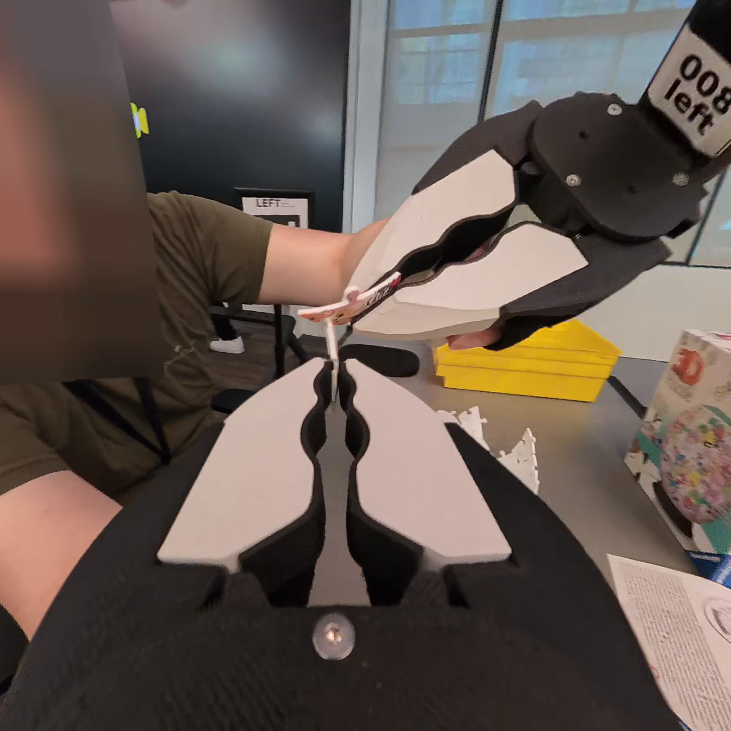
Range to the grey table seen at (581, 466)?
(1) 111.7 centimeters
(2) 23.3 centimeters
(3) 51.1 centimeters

3

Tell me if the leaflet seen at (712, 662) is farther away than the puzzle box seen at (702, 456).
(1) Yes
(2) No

2

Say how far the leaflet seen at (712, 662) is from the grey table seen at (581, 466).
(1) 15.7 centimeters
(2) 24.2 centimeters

2

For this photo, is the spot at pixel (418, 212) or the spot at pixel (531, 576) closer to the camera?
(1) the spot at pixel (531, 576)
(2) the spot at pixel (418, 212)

1

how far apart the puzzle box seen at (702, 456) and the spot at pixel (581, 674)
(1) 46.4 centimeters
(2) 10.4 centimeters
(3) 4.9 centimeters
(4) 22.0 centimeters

1

